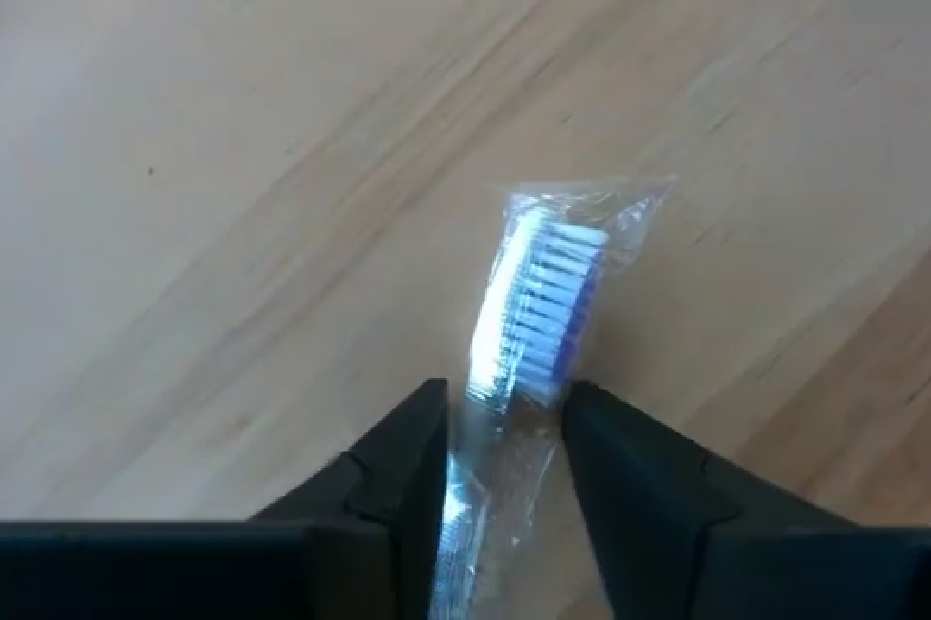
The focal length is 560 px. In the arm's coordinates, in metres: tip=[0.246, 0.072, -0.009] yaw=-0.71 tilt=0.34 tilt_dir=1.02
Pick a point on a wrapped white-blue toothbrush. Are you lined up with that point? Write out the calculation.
Wrapped white-blue toothbrush: at (546, 294)
Where the gripper would land: (506, 411)
Error right in the image ≈ 0.006 m
Error up in the image ≈ 0.022 m
Image right, in the arm's axes = (cos(yaw), sin(yaw)) = (cos(-0.71), sin(-0.71)) = (0.758, -0.652)
Image up, in the arm's axes = (-sin(yaw), cos(yaw)) = (0.652, 0.758)
Move = error right · image right + error up · image up = 0.006 · (0.758, -0.652) + 0.022 · (0.652, 0.758) = (0.019, 0.013) m
New position = tip + move = (0.246, 0.072) + (0.019, 0.013) = (0.265, 0.085) m
Length of the move = √(0.019² + 0.013²) = 0.023 m
Lined up (within 0.02 m)? 0.023 ≥ 0.02, so no
